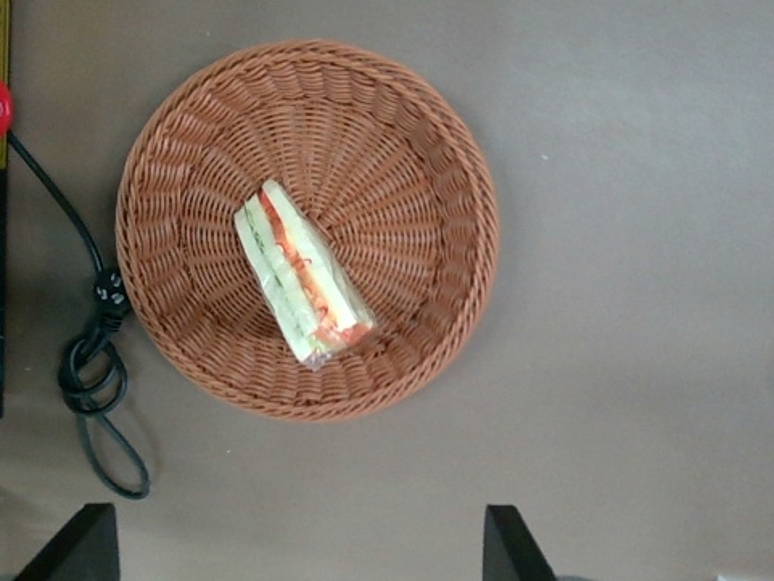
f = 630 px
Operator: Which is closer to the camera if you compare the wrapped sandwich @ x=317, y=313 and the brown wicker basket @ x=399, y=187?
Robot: The wrapped sandwich
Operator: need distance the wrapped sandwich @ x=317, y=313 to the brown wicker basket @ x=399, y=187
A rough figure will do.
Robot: Approx. 14cm
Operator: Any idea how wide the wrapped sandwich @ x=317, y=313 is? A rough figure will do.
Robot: Approx. 6cm
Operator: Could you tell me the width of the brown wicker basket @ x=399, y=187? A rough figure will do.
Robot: Approx. 29cm
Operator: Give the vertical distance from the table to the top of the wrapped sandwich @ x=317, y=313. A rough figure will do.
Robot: Approx. 13cm
